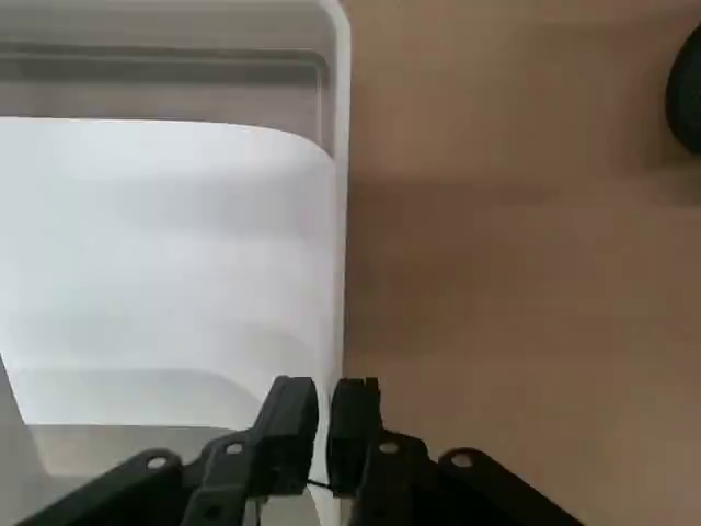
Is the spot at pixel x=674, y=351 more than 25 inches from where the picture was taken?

No.

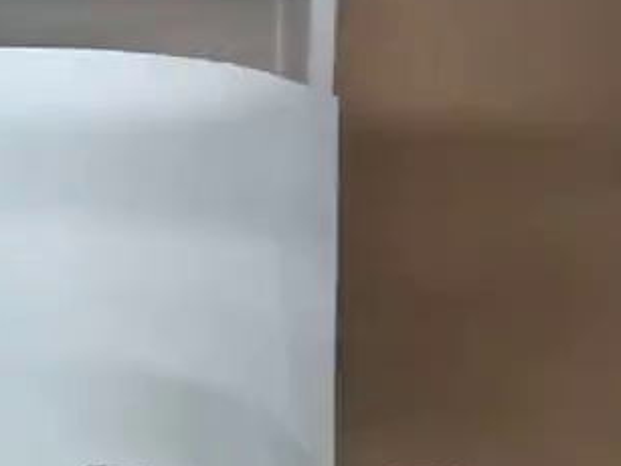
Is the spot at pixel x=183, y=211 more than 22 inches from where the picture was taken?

No.

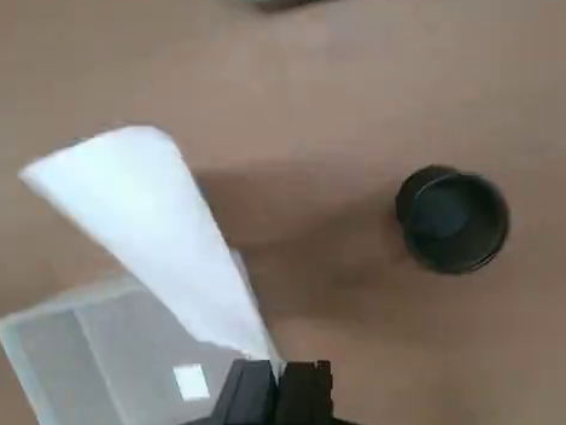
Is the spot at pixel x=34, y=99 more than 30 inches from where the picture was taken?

No.

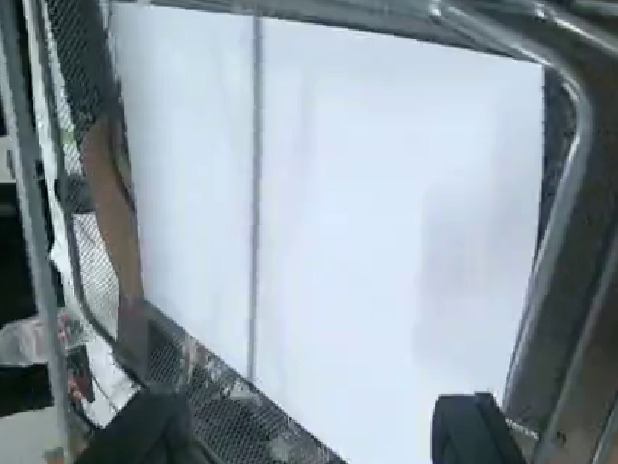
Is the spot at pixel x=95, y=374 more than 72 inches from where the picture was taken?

No.

